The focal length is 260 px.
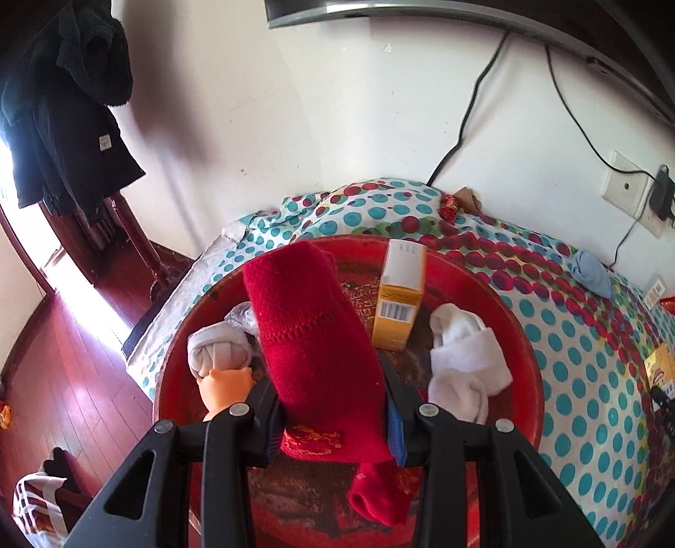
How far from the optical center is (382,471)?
113 millimetres

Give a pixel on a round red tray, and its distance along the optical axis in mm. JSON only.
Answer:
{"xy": [523, 337], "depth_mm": 179}

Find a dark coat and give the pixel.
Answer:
(63, 122)

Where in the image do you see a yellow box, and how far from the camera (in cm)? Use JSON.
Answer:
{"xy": [399, 295], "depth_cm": 16.9}

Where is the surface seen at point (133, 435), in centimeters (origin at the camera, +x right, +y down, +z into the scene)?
(-78.4, 56.6, 66.3)

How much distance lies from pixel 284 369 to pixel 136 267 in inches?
70.62

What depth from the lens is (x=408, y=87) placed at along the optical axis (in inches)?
11.15

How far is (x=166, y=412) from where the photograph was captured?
168 millimetres

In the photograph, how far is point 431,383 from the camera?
0.154 m

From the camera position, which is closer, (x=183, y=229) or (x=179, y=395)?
(x=179, y=395)

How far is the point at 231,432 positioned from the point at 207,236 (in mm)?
990

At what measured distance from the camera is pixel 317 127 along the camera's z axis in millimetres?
407

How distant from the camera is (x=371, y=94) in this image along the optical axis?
0.319m

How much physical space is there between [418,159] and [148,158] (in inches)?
39.08

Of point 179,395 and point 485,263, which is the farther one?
point 485,263

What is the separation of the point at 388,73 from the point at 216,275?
1.692ft

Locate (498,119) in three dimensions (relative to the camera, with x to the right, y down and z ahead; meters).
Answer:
(0.235, -0.245, 0.250)

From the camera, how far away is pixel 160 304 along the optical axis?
0.491m

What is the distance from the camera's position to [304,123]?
0.410 metres

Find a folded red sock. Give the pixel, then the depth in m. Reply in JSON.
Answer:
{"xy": [312, 337], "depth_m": 0.083}

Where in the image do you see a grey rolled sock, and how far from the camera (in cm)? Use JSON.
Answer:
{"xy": [220, 352], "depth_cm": 19.3}

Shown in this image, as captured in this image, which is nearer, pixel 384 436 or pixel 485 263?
pixel 384 436
